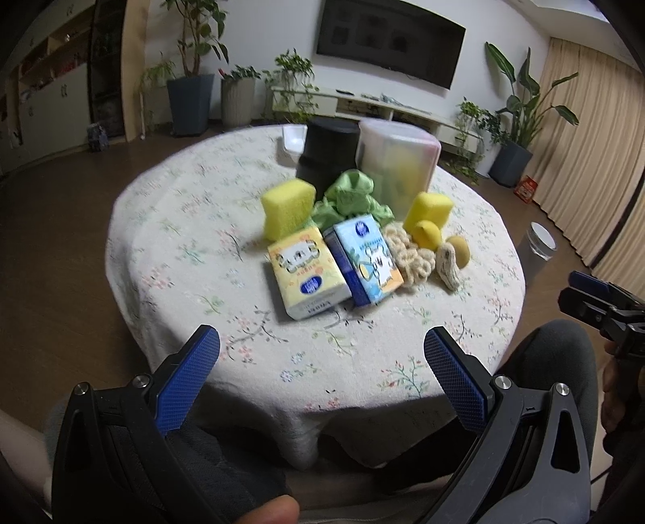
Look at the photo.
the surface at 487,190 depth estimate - 193 centimetres
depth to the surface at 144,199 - 30 centimetres
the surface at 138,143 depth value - 161 centimetres
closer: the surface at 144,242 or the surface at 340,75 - the surface at 144,242
